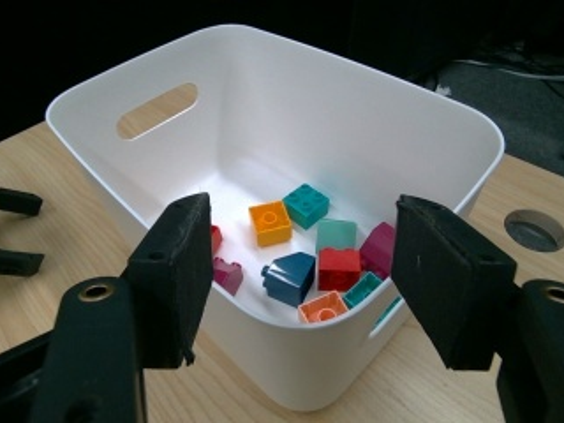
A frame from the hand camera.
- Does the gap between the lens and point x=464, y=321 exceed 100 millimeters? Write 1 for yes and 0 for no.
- 0
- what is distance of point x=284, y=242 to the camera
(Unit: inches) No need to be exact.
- 14 inches
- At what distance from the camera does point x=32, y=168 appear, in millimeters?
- 453 millimeters
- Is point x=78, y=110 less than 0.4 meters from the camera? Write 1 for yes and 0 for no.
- 1
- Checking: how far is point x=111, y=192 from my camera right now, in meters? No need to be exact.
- 0.20 meters
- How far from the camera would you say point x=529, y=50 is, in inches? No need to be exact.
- 70 inches
